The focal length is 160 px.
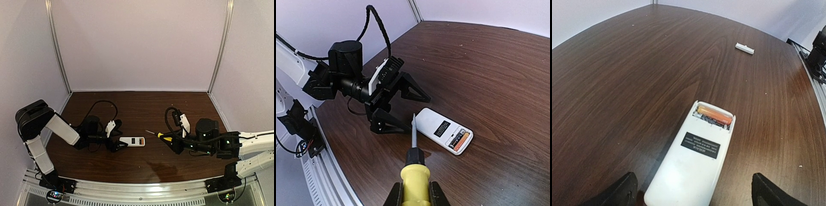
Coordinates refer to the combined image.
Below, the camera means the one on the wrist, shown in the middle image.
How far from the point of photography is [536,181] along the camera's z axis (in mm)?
196

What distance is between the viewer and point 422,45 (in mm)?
615

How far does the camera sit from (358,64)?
0.31m

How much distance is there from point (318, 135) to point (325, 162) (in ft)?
0.36

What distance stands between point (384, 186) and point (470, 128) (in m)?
0.21

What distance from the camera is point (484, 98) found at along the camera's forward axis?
13.66 inches

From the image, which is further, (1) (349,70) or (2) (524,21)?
(2) (524,21)

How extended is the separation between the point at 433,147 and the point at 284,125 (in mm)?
432

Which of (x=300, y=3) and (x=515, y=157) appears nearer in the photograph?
(x=515, y=157)

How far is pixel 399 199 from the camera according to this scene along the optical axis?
70 mm

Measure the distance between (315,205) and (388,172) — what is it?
0.23m

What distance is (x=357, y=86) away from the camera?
1.073 feet

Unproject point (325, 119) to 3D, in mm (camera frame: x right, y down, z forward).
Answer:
(-319, 59, 537)

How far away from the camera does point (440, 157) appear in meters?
0.30

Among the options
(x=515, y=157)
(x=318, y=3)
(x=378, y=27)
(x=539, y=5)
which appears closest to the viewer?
(x=515, y=157)

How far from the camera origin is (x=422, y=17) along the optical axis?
841 mm

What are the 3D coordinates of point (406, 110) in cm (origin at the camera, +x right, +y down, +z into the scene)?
(-1.5, 1.9, 41.3)
